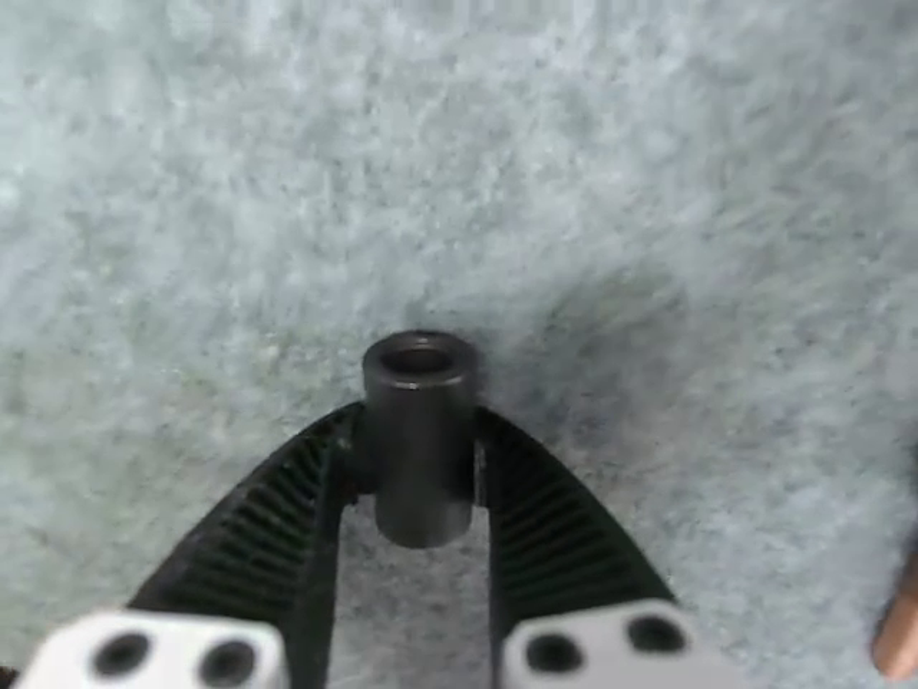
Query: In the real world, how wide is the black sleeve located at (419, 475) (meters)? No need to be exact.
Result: about 0.02m
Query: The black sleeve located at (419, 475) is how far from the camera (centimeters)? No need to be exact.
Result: about 11cm
